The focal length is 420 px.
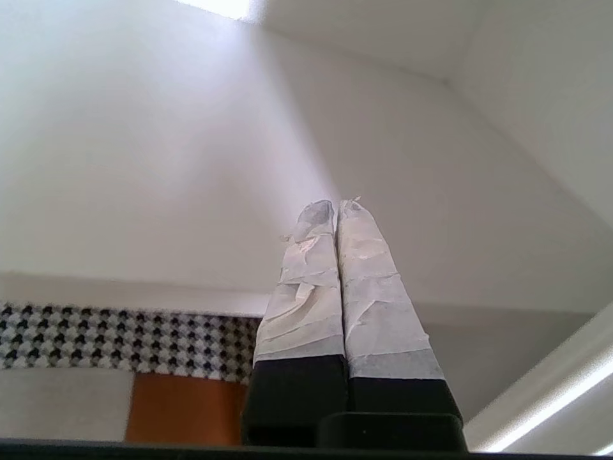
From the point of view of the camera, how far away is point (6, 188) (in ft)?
0.576

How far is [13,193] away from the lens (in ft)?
0.575

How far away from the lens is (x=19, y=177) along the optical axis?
0.182 meters

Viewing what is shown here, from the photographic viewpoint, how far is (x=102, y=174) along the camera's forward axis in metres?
0.203

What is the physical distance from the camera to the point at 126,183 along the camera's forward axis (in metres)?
0.202

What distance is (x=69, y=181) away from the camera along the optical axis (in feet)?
0.633
